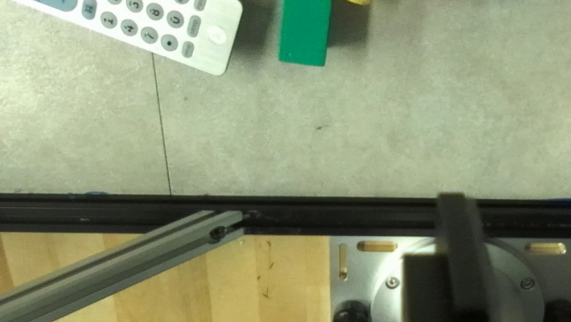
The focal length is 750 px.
Who's farther from the camera here, the spot at pixel x=389, y=210 or the spot at pixel x=63, y=310?
the spot at pixel x=389, y=210

